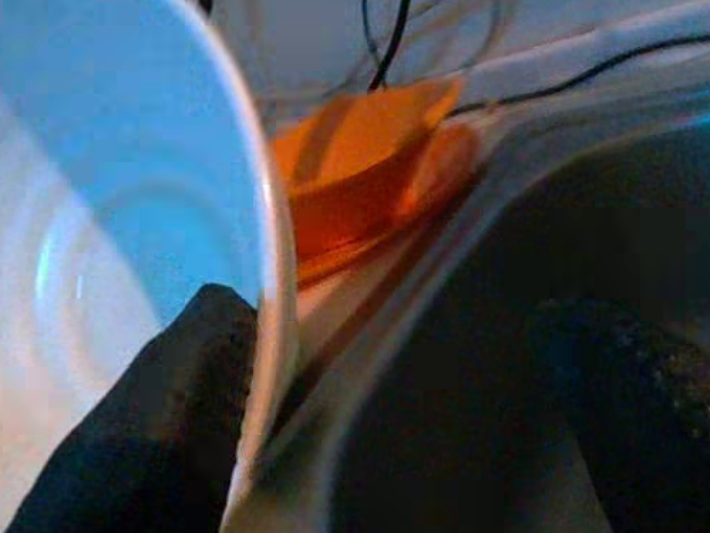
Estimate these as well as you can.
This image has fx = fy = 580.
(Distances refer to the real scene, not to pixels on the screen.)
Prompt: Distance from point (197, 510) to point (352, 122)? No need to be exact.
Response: 381 mm.

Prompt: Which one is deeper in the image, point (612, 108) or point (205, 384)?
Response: Point (612, 108).

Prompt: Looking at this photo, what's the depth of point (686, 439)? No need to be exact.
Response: 64 mm.

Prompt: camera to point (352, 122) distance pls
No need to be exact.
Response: 425 mm.

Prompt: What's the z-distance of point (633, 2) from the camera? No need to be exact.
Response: 380 mm.

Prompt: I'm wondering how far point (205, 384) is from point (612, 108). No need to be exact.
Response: 363 mm.

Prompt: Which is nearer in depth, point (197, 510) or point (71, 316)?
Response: Point (197, 510).

